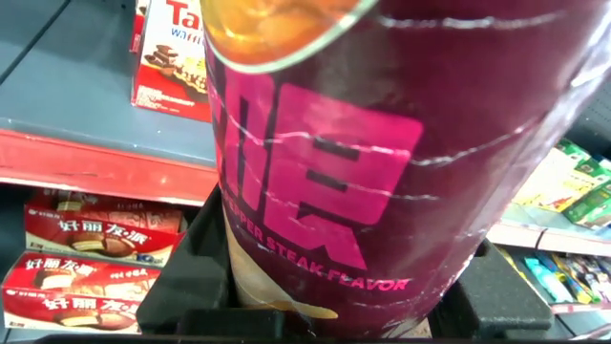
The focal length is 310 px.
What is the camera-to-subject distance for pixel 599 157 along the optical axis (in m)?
0.77

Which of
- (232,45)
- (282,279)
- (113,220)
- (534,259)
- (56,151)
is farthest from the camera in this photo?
(534,259)

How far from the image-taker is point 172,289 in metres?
0.07

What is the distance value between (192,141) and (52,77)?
0.13 m

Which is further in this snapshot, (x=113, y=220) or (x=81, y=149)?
(x=113, y=220)

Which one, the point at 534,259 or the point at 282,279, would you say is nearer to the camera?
the point at 282,279

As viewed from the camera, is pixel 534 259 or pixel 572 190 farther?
pixel 534 259

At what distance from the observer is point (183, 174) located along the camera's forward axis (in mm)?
276

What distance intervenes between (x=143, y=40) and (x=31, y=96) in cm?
9.7

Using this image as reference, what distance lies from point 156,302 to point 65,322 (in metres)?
0.51

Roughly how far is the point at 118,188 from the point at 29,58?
149 mm

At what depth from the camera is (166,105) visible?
0.30 metres

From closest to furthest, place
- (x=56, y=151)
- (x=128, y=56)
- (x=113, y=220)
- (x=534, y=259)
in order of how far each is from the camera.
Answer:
(x=56, y=151)
(x=128, y=56)
(x=113, y=220)
(x=534, y=259)

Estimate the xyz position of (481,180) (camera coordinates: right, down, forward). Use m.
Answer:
(0.027, 0.001, 0.047)

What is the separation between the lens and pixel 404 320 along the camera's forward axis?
0.239 ft

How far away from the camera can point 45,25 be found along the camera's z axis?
0.32 meters

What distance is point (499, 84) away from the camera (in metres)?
0.04

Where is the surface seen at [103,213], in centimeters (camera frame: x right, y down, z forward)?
(-30.9, 6.5, 48.1)

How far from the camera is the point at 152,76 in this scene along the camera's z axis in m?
0.28

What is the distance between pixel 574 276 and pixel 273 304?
5.305ft

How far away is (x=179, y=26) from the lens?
0.26 meters

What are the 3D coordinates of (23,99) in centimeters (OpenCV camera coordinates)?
(-21.7, -5.5, 24.1)

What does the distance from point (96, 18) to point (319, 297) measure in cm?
44.9
